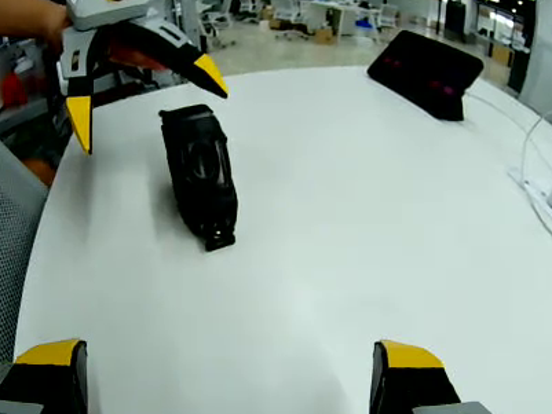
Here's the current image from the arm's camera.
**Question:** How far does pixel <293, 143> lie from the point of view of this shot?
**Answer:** 33.3 cm

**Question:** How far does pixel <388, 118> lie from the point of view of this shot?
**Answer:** 39.7 cm

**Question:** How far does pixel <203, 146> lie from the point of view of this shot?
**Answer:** 19.8 cm

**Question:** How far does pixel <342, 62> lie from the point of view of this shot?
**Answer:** 282.2 cm

